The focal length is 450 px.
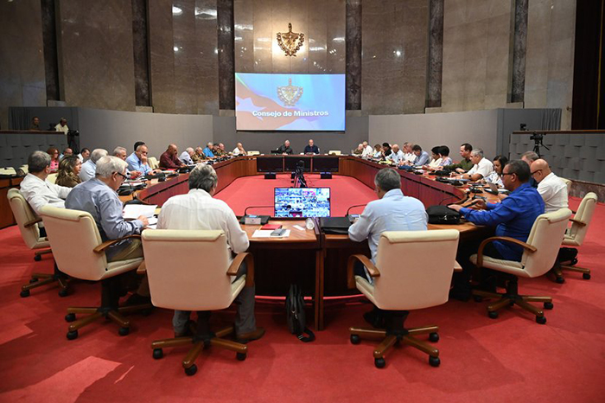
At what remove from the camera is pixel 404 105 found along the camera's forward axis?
15008mm

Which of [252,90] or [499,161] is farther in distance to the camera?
[252,90]

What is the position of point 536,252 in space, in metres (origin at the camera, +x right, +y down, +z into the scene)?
(1.50, 0.33, 2.91)

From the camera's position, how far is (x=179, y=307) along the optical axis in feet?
7.82

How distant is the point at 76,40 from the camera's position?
462 inches

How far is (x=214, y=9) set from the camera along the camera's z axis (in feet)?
48.8

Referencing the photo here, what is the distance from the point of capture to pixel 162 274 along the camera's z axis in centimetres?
233

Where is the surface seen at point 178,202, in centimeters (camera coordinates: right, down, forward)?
(-69, 1, 251)

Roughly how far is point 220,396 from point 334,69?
47.4 ft

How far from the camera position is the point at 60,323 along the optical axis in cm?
303

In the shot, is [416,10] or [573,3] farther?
[416,10]

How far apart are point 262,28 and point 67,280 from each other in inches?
526

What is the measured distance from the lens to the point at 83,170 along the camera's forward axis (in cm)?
549

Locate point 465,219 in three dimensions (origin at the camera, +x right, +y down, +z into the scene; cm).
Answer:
(123, 13, 342)

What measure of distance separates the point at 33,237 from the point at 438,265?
315 cm

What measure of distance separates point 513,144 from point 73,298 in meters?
9.63

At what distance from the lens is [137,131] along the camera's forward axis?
12.5m

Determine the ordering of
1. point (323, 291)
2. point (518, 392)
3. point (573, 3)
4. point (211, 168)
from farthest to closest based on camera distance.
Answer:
point (573, 3)
point (323, 291)
point (211, 168)
point (518, 392)

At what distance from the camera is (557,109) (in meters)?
10.8

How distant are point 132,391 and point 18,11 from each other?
36.3ft

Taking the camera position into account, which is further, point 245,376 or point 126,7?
point 126,7

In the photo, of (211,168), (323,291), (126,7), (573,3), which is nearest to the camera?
(211,168)

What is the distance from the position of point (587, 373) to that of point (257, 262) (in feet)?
6.97
